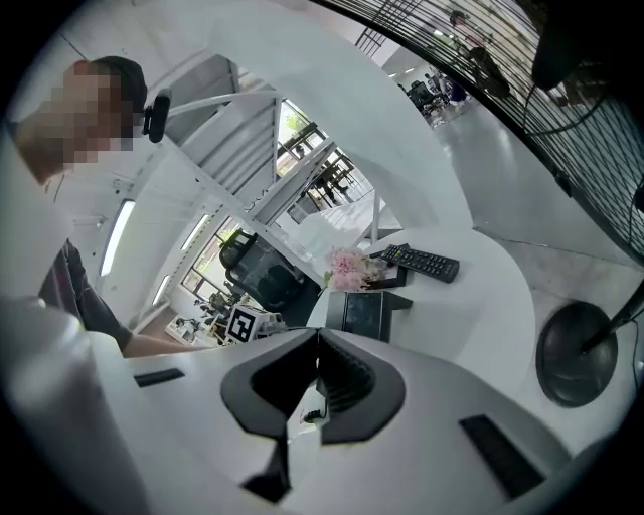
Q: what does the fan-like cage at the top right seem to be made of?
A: thin black metal wire
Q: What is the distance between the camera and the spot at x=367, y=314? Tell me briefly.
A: 8.0 inches from the camera.
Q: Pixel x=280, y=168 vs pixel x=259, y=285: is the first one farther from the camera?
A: yep
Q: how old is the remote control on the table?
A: i can't tell the remote's age from a photo.
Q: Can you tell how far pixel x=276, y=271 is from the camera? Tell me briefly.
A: Depth: 46.3 inches.
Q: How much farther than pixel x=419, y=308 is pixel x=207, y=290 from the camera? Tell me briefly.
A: About 163.5 inches further away.
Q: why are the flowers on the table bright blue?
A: they're not blue, the flowers are pink.
